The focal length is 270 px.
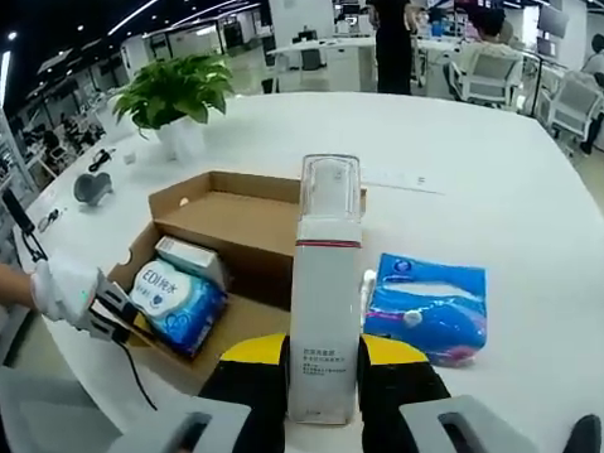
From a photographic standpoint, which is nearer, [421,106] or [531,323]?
[531,323]

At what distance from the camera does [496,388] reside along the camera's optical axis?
197 mm

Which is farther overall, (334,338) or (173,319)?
(173,319)

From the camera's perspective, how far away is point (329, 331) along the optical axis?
0.319 feet

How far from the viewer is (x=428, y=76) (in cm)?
235.7

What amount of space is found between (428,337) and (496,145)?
1.956ft

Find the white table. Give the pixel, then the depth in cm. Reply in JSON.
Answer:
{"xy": [484, 200], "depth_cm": 41.1}

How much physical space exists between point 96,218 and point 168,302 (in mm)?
519

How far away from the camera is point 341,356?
0.094 meters

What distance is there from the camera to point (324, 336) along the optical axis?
0.097 m

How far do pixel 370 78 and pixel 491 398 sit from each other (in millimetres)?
3292

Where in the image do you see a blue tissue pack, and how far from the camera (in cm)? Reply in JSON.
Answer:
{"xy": [426, 307], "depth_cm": 23.3}

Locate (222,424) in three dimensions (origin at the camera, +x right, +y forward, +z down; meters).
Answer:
(-0.021, 0.053, 0.052)

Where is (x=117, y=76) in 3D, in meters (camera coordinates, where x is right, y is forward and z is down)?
(-4.588, 4.581, -3.597)

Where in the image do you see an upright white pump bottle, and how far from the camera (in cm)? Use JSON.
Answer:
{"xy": [325, 288], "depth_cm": 10.2}

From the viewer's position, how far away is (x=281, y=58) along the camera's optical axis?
380.9 cm

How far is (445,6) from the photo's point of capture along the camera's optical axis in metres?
3.133

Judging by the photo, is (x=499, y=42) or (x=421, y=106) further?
(x=499, y=42)

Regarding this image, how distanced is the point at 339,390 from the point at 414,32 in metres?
2.947

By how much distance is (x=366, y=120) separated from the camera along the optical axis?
722mm
